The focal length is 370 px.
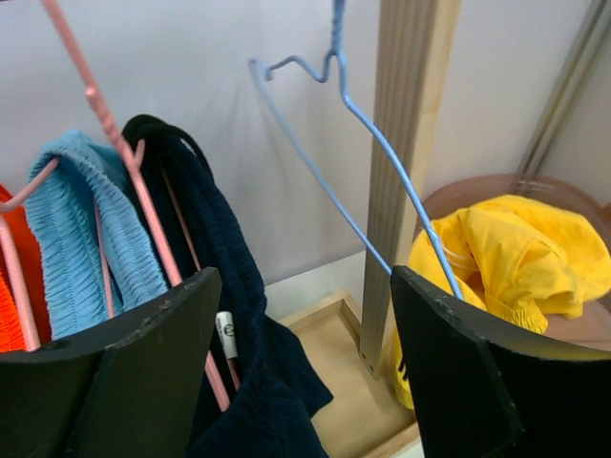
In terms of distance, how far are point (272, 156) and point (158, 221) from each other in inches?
10.91

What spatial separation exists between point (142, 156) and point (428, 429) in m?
0.240

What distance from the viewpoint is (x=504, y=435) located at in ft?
0.221

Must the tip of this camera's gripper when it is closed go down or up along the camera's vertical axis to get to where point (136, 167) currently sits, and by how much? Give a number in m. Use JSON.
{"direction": "up", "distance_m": 0.061}

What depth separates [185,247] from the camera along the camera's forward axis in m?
0.261

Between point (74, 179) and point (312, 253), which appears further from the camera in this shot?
point (312, 253)

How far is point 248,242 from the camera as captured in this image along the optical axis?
0.609 m

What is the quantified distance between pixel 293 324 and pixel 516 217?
39.4 centimetres

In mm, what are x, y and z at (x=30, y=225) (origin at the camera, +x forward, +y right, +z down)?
(250, -186, -4)

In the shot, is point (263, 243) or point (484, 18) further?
point (263, 243)

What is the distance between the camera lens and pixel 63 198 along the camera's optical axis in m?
0.259

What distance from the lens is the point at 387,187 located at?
299 mm

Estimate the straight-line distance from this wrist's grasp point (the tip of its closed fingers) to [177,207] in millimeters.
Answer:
148

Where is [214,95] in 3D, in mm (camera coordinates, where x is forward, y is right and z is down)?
(420, -103, -153)

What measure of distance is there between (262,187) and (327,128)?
0.126m

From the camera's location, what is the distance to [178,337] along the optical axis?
10.4 cm

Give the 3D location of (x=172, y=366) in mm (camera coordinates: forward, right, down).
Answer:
(99, -35, 36)

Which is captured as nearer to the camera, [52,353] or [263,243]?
[52,353]

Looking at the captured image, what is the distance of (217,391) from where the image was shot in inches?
8.18

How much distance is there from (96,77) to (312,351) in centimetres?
47.2

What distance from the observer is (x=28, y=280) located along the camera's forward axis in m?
0.278

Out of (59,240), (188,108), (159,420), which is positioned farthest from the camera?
(188,108)

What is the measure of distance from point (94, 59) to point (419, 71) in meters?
0.309

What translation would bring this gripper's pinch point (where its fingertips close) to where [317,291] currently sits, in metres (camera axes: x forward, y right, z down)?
(0.535, 0.024, 0.093)

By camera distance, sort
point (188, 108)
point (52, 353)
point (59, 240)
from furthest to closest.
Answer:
point (188, 108) → point (59, 240) → point (52, 353)

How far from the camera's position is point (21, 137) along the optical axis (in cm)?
37.2

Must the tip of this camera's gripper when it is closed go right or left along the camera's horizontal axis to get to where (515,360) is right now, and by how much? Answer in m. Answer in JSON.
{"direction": "right", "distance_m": 0.037}
